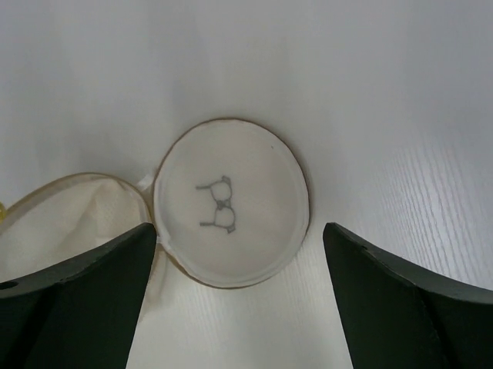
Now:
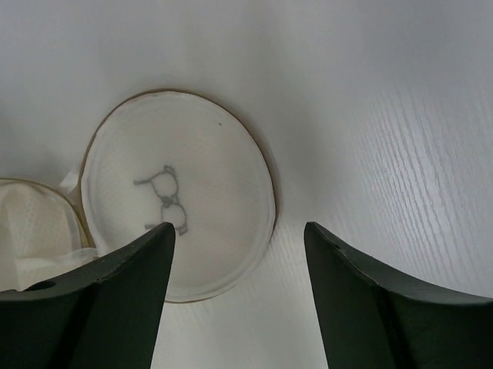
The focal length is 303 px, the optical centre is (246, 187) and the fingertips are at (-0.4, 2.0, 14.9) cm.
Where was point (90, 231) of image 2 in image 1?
[156, 222]
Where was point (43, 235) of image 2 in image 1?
[120, 221]
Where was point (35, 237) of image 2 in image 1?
[115, 222]
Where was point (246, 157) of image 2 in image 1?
[289, 175]
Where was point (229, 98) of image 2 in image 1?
[281, 128]
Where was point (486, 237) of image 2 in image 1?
[479, 253]
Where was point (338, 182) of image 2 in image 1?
[360, 200]
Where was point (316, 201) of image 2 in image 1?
[341, 213]
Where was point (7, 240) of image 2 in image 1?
[90, 222]
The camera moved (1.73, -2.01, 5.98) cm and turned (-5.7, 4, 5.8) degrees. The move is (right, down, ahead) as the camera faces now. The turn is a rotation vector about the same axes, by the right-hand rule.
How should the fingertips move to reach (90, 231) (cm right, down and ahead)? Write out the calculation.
Same point in image 1: (156, 222)
Lens distortion: small
Corrected for the turn = (156, 222) rotated by (5.7, -4, -5.8) degrees = (136, 202)
Shift in x = 136 - 90 = 46 px
Pixels from centre = 136 - 246 = -110 px
Depth = (focal length * move right - pixels from centre * move ahead) / shift = (303 * 1.73 - (-110) * 5.98) / 46 = (524.19 - (-657.8)) / 46 = 1181.99 / 46 = 25.7 cm
Right of the camera ≈ -13.4 cm
Down from the camera ≈ 3.8 cm
From the fingertips = (right, down, depth) - fingertips = (-13.4, 3.8, 25.7) - (-0.4, 2.0, 14.9) = (-13.0, 1.8, 10.8) cm
Between the fingers? no
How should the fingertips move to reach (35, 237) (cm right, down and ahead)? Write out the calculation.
Same point in image 1: (115, 222)
Lens distortion: small
Corrected for the turn = (115, 222) rotated by (5.7, -4, -5.8) degrees = (93, 207)
Shift in x = 93 - 35 = 58 px
Pixels from centre = 93 - 246 = -153 px
Depth = (focal length * move right - pixels from centre * move ahead) / shift = (303 * 1.73 - (-153) * 5.98) / 58 = (524.19 - (-914.94)) / 58 = 1439.13 / 58 = 24.8 cm
Right of the camera ≈ -17.5 cm
Down from the camera ≈ 4.2 cm
From the fingertips = (right, down, depth) - fingertips = (-17.5, 4.2, 24.8) - (-0.4, 2.0, 14.9) = (-17.1, 2.2, 9.9) cm
Between the fingers? no
